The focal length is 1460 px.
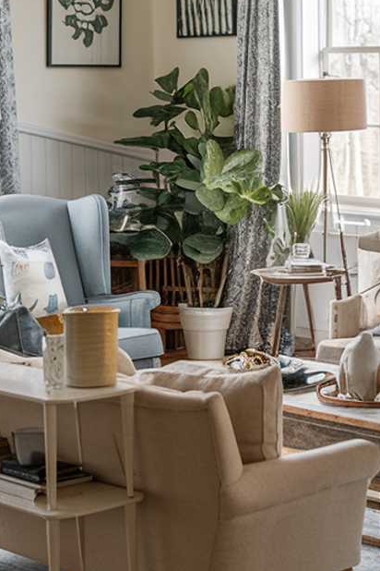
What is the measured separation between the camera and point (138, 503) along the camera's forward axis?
4.17 meters

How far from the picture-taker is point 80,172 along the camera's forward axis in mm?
8894

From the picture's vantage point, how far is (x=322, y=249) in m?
8.47

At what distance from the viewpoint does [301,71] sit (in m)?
8.55

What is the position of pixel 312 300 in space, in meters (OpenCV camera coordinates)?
(0.71, 0.09, 8.56)

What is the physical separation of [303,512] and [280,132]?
4.52 m

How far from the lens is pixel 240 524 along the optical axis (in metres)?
4.03

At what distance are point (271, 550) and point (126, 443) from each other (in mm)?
515

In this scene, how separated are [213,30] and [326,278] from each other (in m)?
2.19

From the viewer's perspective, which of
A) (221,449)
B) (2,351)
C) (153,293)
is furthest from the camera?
(153,293)

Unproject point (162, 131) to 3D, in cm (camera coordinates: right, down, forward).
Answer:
(-16, -91, 865)

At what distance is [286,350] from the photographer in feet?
27.6

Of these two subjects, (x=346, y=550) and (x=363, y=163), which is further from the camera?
(x=363, y=163)

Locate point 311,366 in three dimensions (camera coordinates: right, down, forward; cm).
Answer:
(48, 32, 581)

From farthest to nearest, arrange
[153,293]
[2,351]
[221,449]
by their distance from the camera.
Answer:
1. [153,293]
2. [2,351]
3. [221,449]

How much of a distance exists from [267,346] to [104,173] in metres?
1.53

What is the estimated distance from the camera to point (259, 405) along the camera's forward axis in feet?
13.6

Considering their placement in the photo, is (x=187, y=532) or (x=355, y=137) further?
(x=355, y=137)

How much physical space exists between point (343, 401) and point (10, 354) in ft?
3.86

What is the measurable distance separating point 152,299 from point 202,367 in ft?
10.5

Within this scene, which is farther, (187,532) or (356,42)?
(356,42)

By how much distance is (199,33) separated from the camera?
9001mm

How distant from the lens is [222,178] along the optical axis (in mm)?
8158
